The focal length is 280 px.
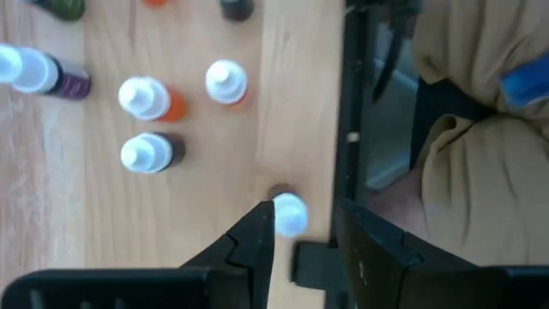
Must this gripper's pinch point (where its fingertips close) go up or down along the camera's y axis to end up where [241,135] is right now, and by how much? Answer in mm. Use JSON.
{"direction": "up", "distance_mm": 31}

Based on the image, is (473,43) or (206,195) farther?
(473,43)

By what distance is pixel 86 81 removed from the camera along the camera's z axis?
13.6 cm

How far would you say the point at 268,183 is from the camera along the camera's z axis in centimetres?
15.1

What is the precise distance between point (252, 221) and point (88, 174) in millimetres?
109

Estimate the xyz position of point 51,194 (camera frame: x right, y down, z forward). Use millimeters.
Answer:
(-117, 19, 143)

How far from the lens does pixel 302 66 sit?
0.482ft

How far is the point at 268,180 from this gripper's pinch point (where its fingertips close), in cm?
4.4

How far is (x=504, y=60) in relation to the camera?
16.29 inches

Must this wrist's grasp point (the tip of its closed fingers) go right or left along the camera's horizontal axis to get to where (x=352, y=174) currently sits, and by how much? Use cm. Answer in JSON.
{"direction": "right", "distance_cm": 3.2}

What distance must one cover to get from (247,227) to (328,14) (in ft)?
0.400

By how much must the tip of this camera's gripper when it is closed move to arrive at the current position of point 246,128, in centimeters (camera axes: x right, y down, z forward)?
(-2.6, -3.5, 3.8)

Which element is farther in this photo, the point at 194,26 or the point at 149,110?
the point at 194,26

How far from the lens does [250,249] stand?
0.067 m

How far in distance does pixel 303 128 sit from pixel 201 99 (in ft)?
0.182

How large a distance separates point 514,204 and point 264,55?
0.409m

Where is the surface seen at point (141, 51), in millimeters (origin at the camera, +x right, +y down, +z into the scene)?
(-69, -54, 140)

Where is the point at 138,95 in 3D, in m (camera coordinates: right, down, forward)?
(-0.053, -0.024, 0.106)

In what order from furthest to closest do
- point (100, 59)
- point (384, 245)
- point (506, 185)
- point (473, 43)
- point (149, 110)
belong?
point (473, 43), point (506, 185), point (100, 59), point (149, 110), point (384, 245)

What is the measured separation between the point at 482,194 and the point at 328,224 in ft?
1.082

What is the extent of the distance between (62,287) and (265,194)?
11.7 cm

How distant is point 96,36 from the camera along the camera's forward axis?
0.452ft

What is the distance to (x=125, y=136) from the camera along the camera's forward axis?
0.469 feet

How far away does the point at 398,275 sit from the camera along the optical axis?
6.2 centimetres

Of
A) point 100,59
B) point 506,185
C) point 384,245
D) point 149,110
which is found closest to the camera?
point 384,245

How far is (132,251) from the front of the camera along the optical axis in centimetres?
14.8

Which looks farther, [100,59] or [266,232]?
[100,59]
